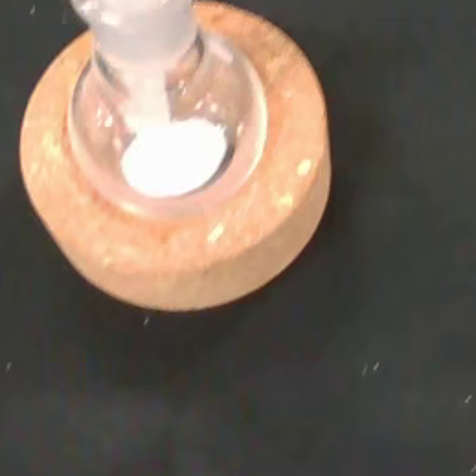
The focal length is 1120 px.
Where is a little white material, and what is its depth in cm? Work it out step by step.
Location: (171, 157)
Opposite edges: (122, 170), (228, 147)
Apparent size = sqrt((228 - 122)^2 + (170 - 147)^2) = 108 px
True size ≈ 2.6 cm
Distance = focal length * true size / apparent size = 1120 * 2.6 / 108 = 27.0 cm
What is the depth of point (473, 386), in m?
0.274
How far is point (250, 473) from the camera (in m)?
0.268
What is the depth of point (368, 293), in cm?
28.9
